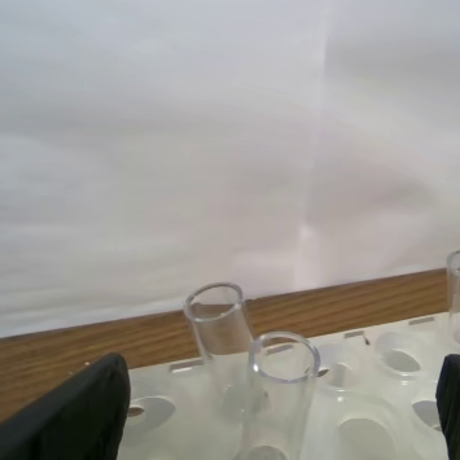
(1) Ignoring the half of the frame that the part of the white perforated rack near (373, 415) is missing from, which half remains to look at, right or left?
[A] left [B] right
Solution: [B]
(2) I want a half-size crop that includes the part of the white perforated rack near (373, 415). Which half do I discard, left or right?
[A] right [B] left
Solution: [B]
